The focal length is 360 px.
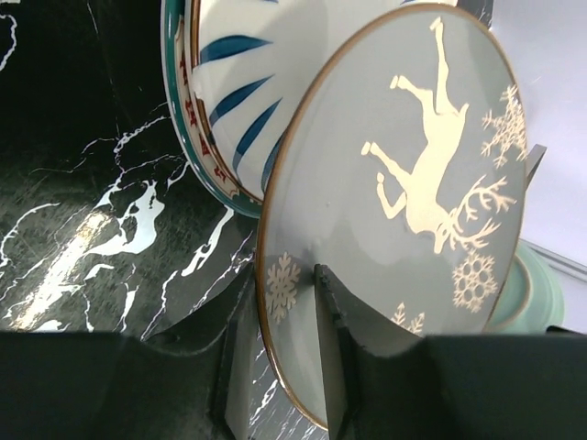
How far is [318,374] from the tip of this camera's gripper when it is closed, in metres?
0.051

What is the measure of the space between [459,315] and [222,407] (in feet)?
0.680

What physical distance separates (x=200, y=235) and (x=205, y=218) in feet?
0.036

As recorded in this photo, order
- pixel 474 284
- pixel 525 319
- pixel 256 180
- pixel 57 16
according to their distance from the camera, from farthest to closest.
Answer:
pixel 525 319 > pixel 474 284 > pixel 256 180 > pixel 57 16

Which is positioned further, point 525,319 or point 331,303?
point 525,319

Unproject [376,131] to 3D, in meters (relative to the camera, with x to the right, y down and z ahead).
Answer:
(0.036, -0.041, 0.159)

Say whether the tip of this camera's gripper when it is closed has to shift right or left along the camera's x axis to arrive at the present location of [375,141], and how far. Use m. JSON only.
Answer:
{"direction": "right", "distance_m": 0.038}

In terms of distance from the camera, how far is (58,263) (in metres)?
0.155

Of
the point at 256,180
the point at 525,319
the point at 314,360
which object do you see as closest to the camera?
the point at 314,360

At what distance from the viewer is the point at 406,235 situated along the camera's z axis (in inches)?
7.49

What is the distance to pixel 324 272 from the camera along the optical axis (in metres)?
0.126

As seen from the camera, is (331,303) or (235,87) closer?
(331,303)

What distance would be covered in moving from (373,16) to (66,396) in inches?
9.08

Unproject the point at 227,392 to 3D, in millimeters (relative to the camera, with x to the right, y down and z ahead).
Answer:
(-12, 31, 66)

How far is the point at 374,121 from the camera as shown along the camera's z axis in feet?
0.516

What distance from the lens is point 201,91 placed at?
144mm

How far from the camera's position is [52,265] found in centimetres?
15.3

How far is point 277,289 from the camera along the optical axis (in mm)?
134

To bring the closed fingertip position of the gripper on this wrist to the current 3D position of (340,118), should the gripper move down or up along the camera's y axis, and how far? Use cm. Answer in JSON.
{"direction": "up", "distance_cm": 6.2}

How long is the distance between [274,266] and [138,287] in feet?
0.336

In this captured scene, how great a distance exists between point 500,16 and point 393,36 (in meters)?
0.381

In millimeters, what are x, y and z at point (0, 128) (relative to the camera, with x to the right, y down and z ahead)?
(-99, -32, 119)

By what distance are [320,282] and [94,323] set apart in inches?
5.29

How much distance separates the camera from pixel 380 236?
0.178m

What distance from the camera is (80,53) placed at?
0.415 ft

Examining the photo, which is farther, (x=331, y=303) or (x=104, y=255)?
(x=104, y=255)

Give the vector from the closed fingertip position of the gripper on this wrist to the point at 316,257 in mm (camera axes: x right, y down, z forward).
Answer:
(11, -5, 1)
